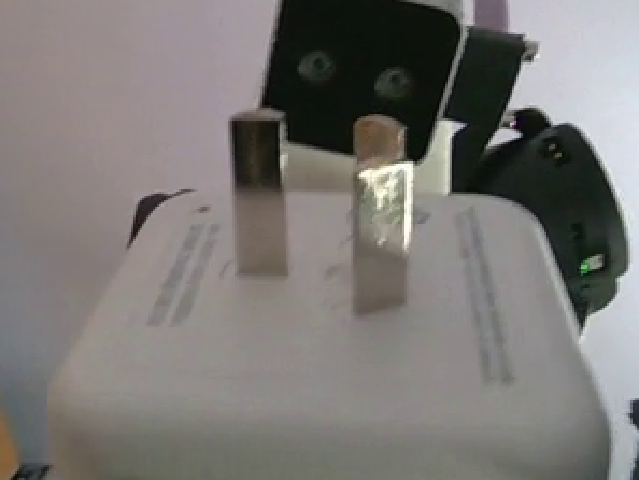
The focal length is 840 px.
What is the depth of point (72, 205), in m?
0.81
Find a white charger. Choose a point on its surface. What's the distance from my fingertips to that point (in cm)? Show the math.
Where the fingertips would meet: pixel (235, 447), depth: about 9.5 cm
White charger: pixel (330, 429), depth: about 7.9 cm
Ahead = object depth - fingertip depth = 7.9 - 9.5 = -1.6 cm
Right of the fingertips: about 0.9 cm
Down from the fingertips: about -0.7 cm
Straight-line distance = sqrt(ahead^2 + right^2 + down^2) = sqrt((-1.6)^2 + 0.9^2 + (-0.7)^2) = 2.0 cm
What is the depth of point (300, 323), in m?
0.09
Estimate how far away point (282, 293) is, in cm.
10.0
